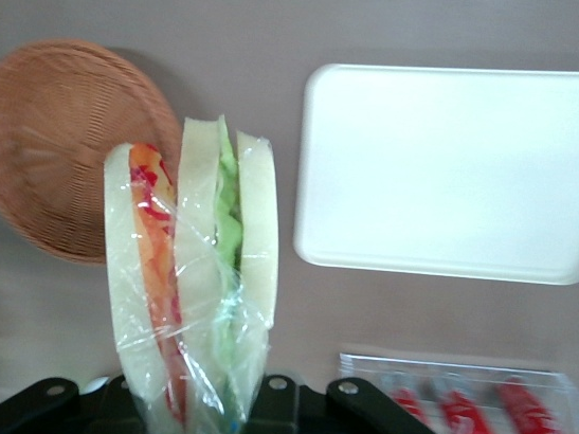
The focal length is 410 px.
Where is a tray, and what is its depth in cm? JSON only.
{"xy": [441, 169], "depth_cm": 51.8}
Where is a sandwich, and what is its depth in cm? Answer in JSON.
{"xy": [187, 275], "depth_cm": 11.9}
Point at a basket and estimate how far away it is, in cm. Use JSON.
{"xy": [50, 148], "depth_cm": 56.9}
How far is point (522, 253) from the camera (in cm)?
54.2
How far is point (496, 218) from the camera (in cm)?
53.0
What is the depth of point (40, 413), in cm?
10.4
